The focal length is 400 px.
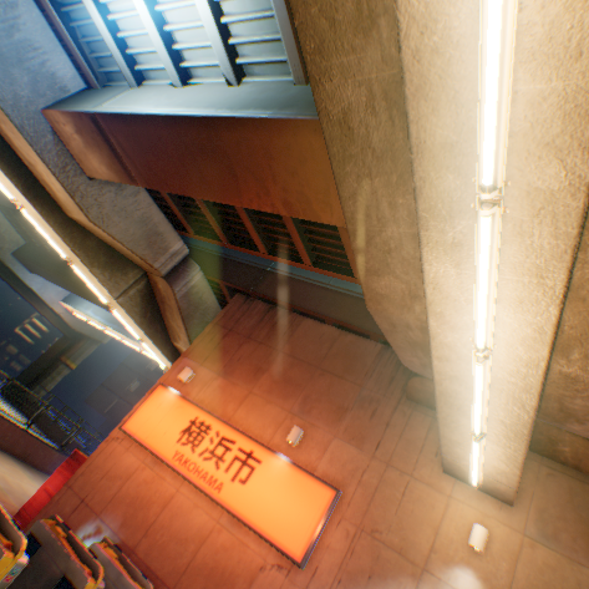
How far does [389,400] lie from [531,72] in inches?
366

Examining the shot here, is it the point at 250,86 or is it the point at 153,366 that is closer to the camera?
the point at 250,86

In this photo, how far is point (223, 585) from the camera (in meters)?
9.17

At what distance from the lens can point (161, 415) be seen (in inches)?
489

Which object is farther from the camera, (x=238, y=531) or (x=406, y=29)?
(x=238, y=531)

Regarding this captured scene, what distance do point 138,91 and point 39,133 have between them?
331 centimetres

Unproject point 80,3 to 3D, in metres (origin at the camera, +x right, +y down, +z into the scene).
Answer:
(-5.05, -6.93, 9.38)

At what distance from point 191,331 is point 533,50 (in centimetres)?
1605

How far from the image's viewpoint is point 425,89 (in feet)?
10.1

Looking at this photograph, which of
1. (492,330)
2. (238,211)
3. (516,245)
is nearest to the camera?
(516,245)

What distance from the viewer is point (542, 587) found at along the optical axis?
7.43 meters

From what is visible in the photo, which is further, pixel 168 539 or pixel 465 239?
pixel 168 539

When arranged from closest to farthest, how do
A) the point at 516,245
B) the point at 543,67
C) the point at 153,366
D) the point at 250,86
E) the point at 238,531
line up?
the point at 543,67, the point at 516,245, the point at 250,86, the point at 238,531, the point at 153,366

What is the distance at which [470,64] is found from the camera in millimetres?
2748

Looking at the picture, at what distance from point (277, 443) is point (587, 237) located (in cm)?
906

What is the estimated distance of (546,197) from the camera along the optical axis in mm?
3145

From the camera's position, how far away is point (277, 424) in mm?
11290

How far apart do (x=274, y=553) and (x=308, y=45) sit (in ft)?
32.1

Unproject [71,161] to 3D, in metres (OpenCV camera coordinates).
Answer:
(-6.34, -3.87, 11.73)

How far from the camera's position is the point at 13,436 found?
1831 cm

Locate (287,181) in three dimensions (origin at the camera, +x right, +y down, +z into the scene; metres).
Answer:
(-0.12, -2.11, 7.23)

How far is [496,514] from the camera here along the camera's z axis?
8.36 meters

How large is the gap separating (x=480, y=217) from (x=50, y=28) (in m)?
12.2
